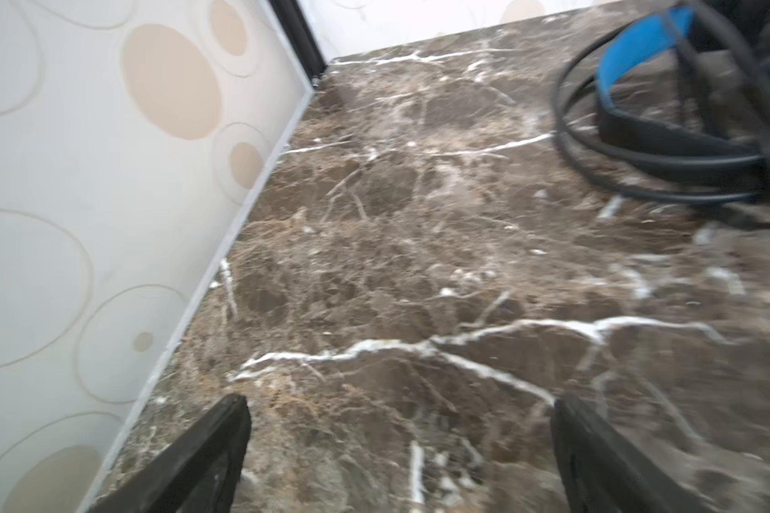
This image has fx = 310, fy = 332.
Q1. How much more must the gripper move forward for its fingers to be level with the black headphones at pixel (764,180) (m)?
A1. around 0.098 m

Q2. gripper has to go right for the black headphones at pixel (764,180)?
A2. yes

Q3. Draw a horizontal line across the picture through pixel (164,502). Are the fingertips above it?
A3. yes

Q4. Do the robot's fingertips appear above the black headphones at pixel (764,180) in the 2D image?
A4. no

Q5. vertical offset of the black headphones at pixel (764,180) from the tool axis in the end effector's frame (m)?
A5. 0.038 m up

